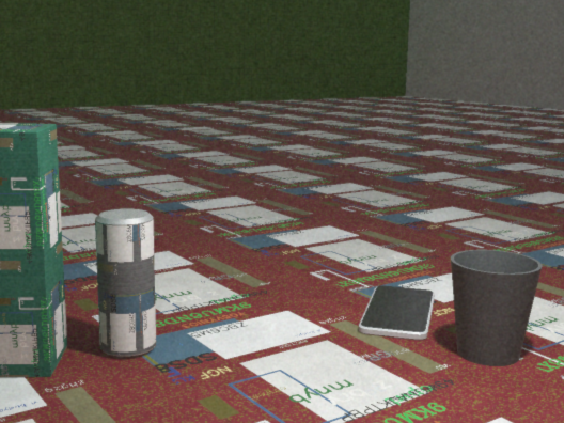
(1) Distance, the can located at (126, 282) to the cup located at (492, 303)? Answer in cm. Leave out the unit.
Solution: 33.3
(2) Is the can located at (126, 282) in excess of 53 centimeters from the lens? Answer yes or no.
Solution: yes
(3) Determine whether the cup located at (492, 303) is located at a distance greater than 140 centimeters from the camera. Answer yes or no.
Solution: no
